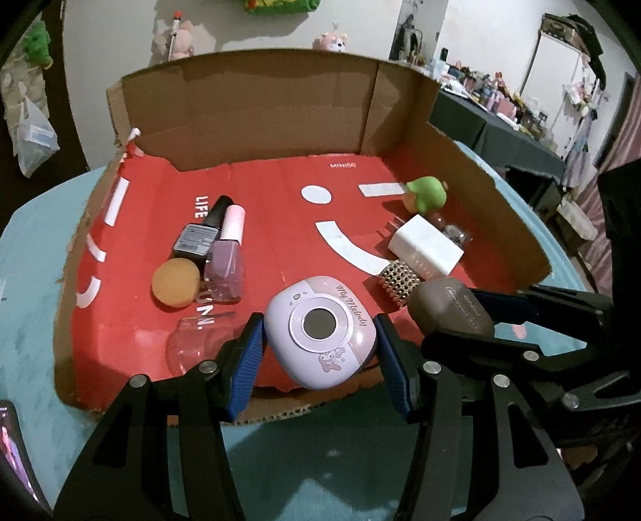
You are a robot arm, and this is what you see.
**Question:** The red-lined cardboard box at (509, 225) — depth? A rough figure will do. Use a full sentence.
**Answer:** The red-lined cardboard box at (509, 225) has a depth from the camera of 19 cm.

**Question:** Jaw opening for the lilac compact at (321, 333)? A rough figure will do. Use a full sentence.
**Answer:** The lilac compact at (321, 333) has a width of 4 cm.

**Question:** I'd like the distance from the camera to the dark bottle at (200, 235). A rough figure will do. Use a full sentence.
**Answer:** The dark bottle at (200, 235) appears at a camera distance of 17 cm.

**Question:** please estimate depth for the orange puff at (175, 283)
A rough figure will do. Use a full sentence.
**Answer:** The picture puts the orange puff at (175, 283) at a depth of 15 cm.

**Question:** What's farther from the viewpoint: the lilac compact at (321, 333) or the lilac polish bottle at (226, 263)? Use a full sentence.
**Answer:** Of the lilac compact at (321, 333) and the lilac polish bottle at (226, 263), the more distant from the viewpoint is the lilac polish bottle.

